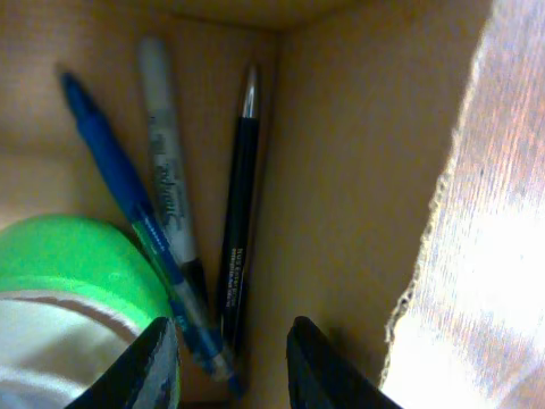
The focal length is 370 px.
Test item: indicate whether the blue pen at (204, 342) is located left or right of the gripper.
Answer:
Left.
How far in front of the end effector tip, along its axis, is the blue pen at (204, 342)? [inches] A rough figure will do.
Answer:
Roughly 2 inches.
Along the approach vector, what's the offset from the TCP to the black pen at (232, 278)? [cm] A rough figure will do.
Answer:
Roughly 6 centimetres.
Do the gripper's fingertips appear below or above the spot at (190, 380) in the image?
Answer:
The gripper's fingertips appear above the spot at (190, 380) in the image.
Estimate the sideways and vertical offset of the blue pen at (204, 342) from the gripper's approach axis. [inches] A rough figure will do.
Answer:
Left: 1 inch, down: 2 inches.
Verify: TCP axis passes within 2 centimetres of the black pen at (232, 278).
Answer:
No.
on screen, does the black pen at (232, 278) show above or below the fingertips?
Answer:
The black pen at (232, 278) appears above the fingertips in the picture.
